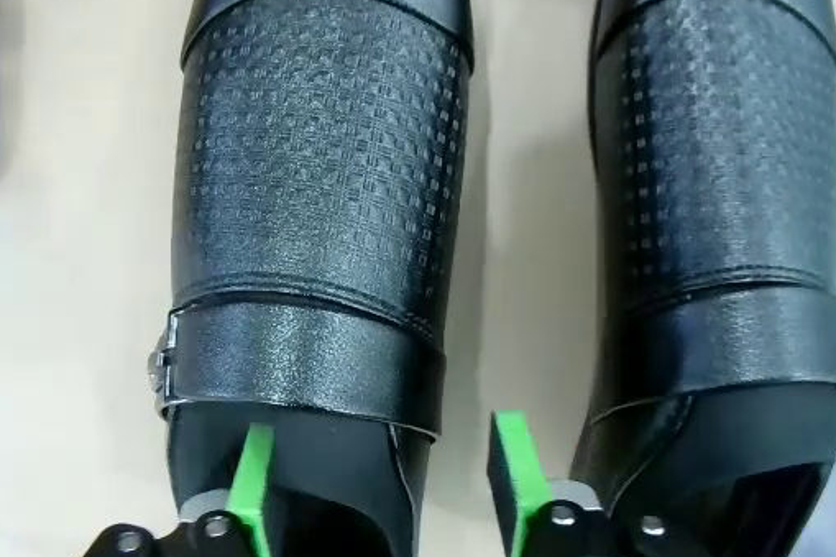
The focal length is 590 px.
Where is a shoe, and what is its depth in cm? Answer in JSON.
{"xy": [327, 58], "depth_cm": 13.3}
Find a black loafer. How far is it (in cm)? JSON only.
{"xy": [730, 363], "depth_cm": 11.0}
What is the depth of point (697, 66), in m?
0.123
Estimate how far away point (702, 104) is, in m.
0.123
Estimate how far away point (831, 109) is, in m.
0.123
